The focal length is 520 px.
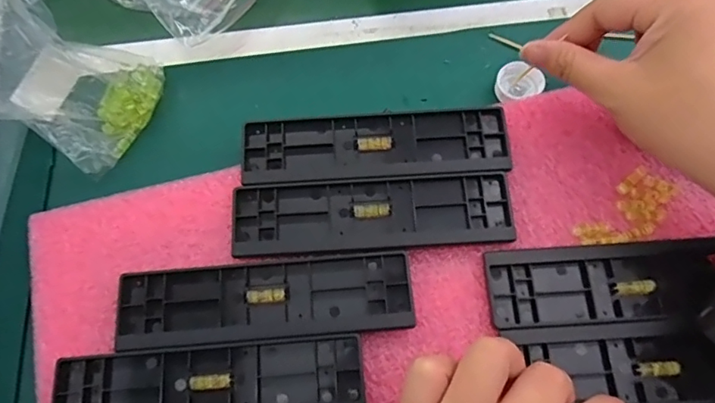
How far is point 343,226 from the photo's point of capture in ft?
0.992

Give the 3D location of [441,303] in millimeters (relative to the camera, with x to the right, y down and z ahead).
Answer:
(47, 56, 290)

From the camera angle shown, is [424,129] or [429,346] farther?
[424,129]

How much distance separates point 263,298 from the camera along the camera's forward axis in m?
0.288

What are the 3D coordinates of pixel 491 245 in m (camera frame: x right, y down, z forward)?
(0.077, 0.025, 0.299)

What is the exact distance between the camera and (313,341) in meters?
0.280

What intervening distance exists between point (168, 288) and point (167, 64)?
162 mm

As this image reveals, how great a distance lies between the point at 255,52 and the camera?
0.369m

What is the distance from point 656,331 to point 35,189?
1.249 feet

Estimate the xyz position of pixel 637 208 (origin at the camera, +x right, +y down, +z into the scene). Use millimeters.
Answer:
(161, 4, 301)

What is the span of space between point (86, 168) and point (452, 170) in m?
0.231

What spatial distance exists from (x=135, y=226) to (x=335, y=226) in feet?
0.387

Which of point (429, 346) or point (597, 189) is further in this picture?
point (597, 189)

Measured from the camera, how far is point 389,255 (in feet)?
0.966

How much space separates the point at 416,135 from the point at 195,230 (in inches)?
5.65

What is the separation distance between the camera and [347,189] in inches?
12.18

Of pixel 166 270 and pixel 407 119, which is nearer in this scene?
pixel 166 270

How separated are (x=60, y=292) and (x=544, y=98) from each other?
1.017ft

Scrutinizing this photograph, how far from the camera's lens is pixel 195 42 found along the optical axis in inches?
14.61

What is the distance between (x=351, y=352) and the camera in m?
0.280

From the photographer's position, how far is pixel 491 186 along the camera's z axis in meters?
0.307
